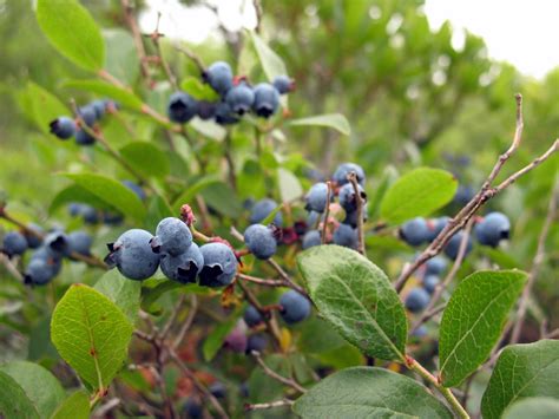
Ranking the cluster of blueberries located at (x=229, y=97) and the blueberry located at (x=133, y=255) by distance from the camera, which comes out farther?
The cluster of blueberries lies farther out.
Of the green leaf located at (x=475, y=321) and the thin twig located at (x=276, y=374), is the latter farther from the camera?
yes
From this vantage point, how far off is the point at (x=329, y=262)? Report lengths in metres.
0.183m or so.
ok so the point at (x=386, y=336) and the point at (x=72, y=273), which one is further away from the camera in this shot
That would be the point at (x=72, y=273).
